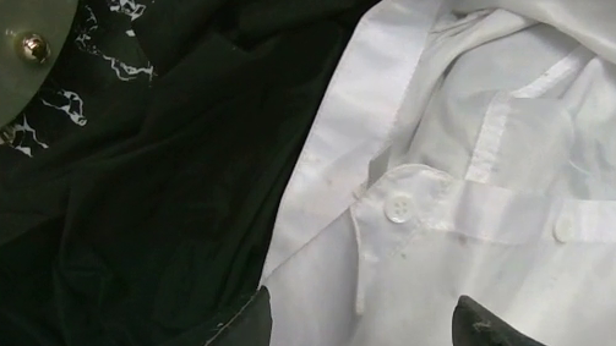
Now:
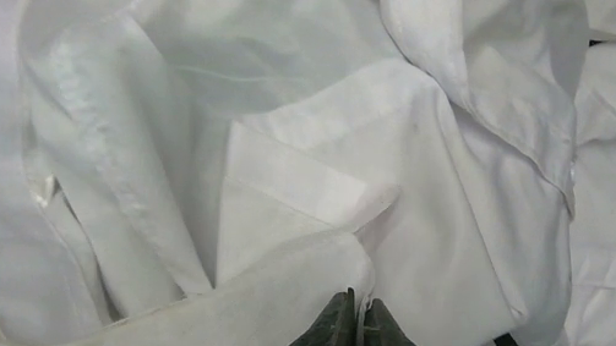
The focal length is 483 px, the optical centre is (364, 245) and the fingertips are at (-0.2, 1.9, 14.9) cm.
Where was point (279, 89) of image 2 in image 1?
[593, 187]
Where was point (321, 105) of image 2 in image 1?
out of view
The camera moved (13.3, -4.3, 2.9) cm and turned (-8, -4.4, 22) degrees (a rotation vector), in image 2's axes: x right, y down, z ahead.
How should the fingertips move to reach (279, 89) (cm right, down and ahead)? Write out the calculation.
In image 1: (593, 187)
Lens distortion: small
With the camera's turn undone = (593, 187) rotated by (8, 4.4, -22) degrees = (594, 18)
Shift in x = 594 - 279 = 315 px
Pixels from centre = 594 - 364 = 230 px
Depth = (focal length · move right - pixels from centre · move ahead) / shift = (483 · 13.3 - 230 · 2.9) / 315 = (6423.9 - 667) / 315 = 5756.9 / 315 = 18.3 cm
Right of the camera = (x - centre x) · depth / focal length = (279 - 364) · 18.3 / 483 = -3.2 cm
Down from the camera = (y - centre y) · depth / focal length = (89 - 245) · 18.3 / 483 = -5.9 cm
Offset = (right, down, depth) - fingertips = (-3.2, -5.9, 18.3) - (-0.2, 1.9, 14.9) = (-3.0, -7.8, 3.4) cm
Between the fingers? no
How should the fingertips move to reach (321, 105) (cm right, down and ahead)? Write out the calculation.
In image 1: out of view, so can't triangulate
Depth ≈ 17.9 cm
Right of the camera = (x - centre x) · depth / focal length = (321 - 364) · 17.9 / 483 = -1.6 cm
Down from the camera = (y - centre y) · depth / focal length = (105 - 245) · 17.9 / 483 = -5.2 cm
Offset = (right, down, depth) - fingertips = (-1.6, -5.2, 17.9) - (-0.2, 1.9, 14.9) = (-1.4, -7.1, 3.0) cm
Between the fingers? no
